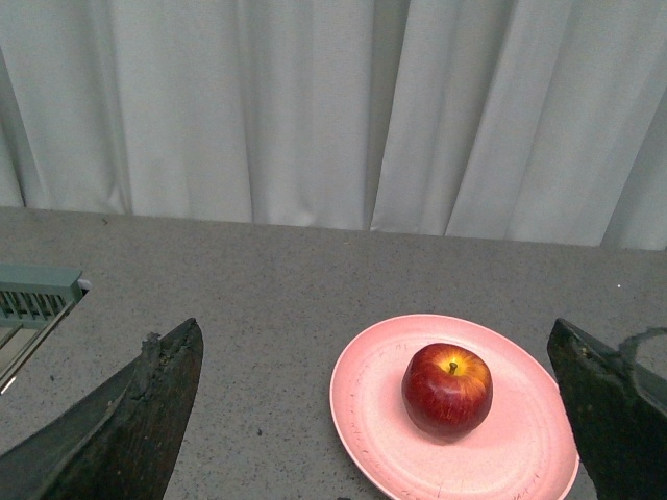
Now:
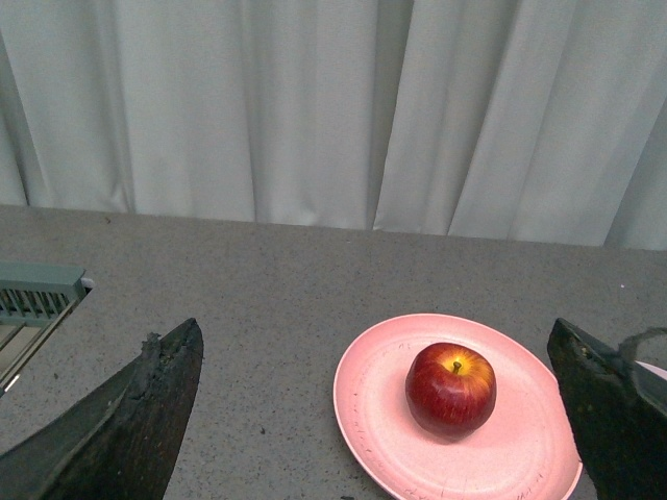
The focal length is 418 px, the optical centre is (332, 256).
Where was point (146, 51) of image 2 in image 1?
[142, 52]
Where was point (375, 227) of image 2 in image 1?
[372, 228]
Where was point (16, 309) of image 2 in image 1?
[12, 311]
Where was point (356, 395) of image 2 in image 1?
[353, 396]
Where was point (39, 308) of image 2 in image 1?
[35, 310]
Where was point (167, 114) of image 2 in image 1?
[163, 115]
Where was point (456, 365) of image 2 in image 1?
[453, 365]
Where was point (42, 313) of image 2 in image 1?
[38, 314]
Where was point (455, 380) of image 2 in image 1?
[452, 381]
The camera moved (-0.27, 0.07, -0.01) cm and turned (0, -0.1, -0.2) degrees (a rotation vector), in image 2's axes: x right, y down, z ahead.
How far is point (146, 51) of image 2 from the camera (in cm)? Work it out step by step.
In image 1: (142, 52)
Lens distortion: small
With the camera's turn undone = (142, 52) rotated by (0, 0.1, 0.2) degrees = (144, 52)
Disparity in x = 144 − 146 = -2 px, too small to triangulate
Depth by eye ≈ 58.1 cm
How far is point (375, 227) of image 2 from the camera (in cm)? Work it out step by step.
In image 1: (372, 228)
Lens distortion: small
With the camera's turn undone = (372, 228) rotated by (0, 0.1, 0.2) degrees = (373, 228)
Disparity in x = 373 − 375 = -2 px, too small to triangulate
Depth by eye ≈ 71.8 cm
